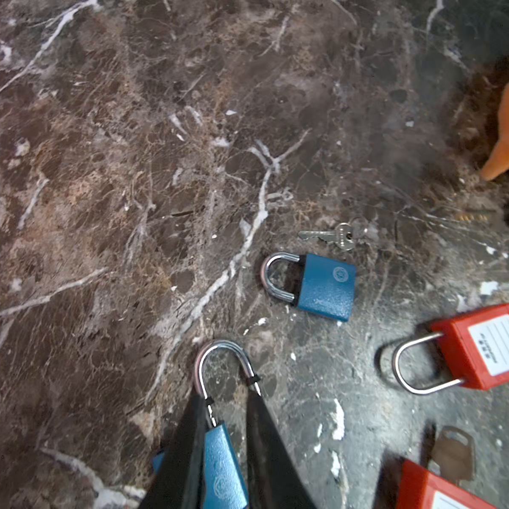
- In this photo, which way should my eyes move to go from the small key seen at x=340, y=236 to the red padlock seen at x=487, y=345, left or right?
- Right.
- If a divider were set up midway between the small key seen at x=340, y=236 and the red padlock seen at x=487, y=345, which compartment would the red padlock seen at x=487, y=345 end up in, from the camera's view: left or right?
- Right.
